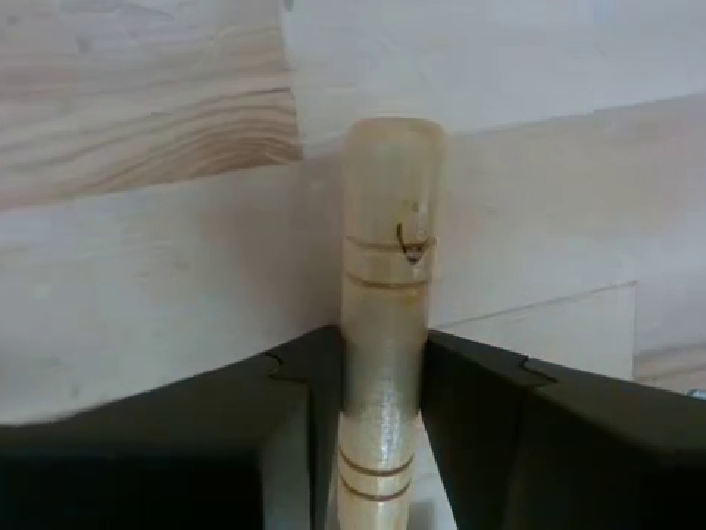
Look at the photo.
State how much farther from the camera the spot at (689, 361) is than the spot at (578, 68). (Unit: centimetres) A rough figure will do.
Approx. 3 centimeters
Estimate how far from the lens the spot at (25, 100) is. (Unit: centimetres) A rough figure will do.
Approx. 8 centimeters
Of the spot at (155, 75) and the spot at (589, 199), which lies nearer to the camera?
The spot at (155, 75)
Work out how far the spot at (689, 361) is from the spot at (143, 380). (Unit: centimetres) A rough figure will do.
Approx. 14 centimeters
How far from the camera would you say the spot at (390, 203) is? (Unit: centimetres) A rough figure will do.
Approx. 8 centimeters
